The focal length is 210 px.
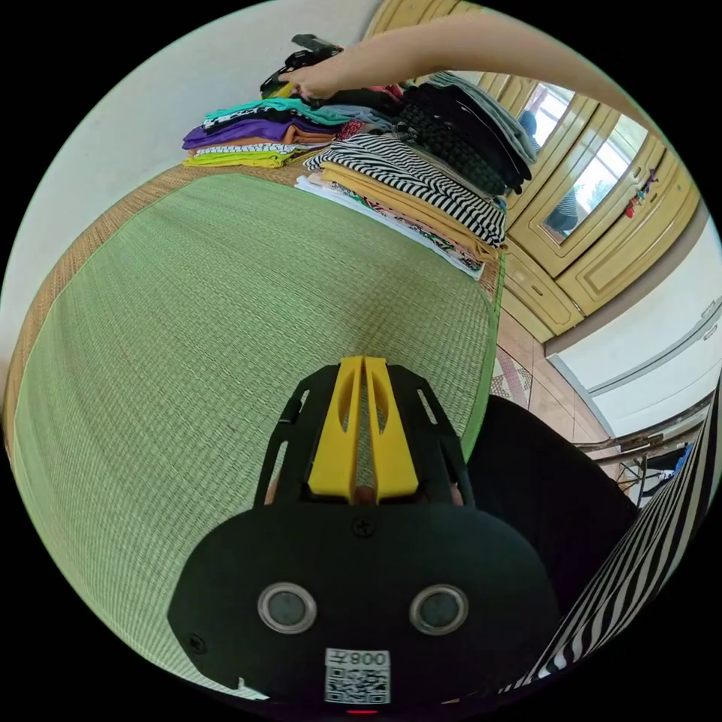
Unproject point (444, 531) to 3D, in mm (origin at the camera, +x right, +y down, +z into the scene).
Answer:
(21, 43, 44)

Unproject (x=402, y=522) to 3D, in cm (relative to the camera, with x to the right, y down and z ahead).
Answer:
(1.0, 4.1, 4.7)

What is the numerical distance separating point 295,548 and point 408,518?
3.1 cm

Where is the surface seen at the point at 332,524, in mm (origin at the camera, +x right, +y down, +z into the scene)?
(-9, 41, 47)

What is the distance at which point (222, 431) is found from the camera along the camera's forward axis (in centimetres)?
13.5

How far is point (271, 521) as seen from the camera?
0.152 ft

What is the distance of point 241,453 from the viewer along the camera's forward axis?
0.132 meters

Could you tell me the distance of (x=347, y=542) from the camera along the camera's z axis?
4.3cm

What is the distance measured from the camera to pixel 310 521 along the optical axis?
0.155ft

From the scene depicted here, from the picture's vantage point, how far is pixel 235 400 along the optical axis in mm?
144

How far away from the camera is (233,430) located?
5.37 inches

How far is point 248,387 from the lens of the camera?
0.494 feet

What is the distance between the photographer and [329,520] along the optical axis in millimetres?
48
